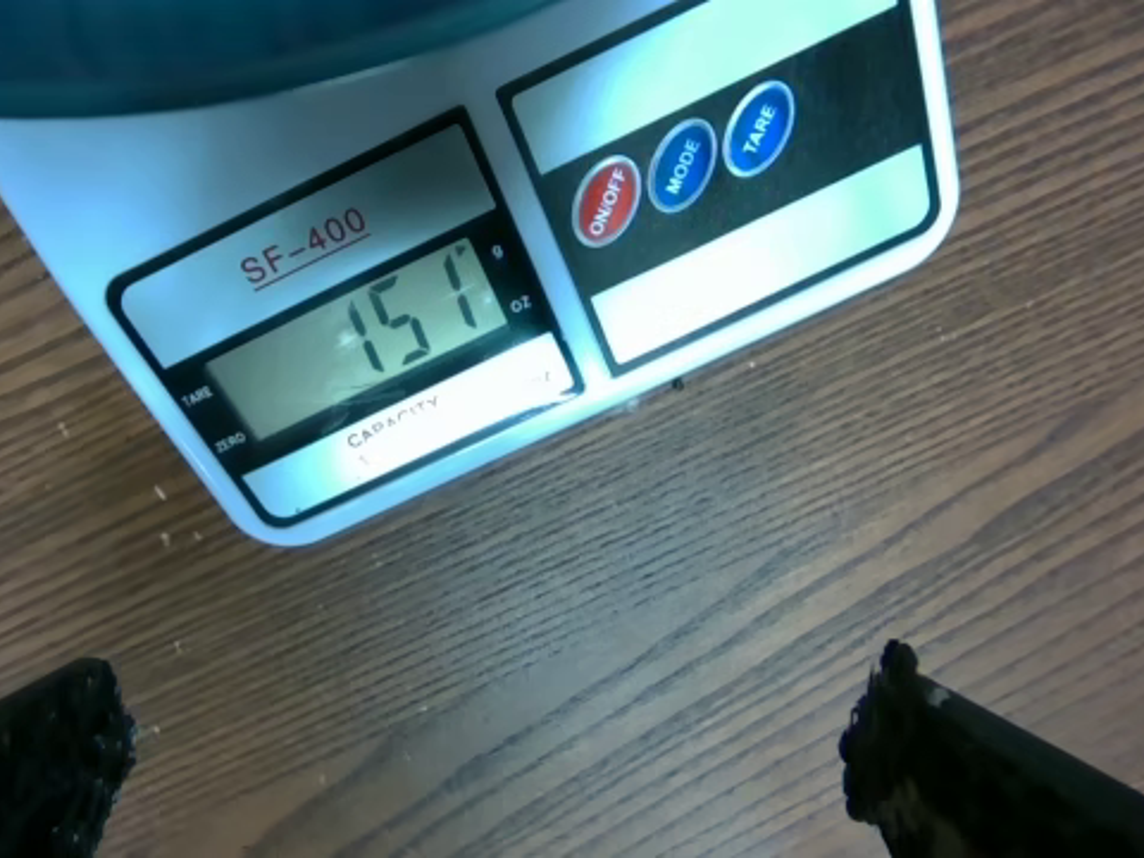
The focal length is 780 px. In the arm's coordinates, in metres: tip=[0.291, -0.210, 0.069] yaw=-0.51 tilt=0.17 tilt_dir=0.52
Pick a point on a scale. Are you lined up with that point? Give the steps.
Scale: pixel (399, 260)
Going straight down, the gripper lands at: (470, 476)
Offset right in the picture ≈ -0.013 m
Offset up in the picture ≈ 0.048 m
Picture right, in the arm's axes = (cos(yaw), sin(yaw)) = (cos(-0.51), sin(-0.51)) = (0.873, -0.488)
Picture up, in the arm's axes = (-sin(yaw), cos(yaw)) = (0.488, 0.873)
Move = offset right × picture right + offset up × picture up = -0.013 × (0.873, -0.488) + 0.048 × (0.488, 0.873) = (0.012, 0.048) m
Target = tip + move = (0.291, -0.210) + (0.012, 0.048) = (0.303, -0.162) m
Distance to move = √(0.012² + 0.048²) = 0.049 m
Lined up (within 0.02 m)? 0.049 ≥ 0.02, so no
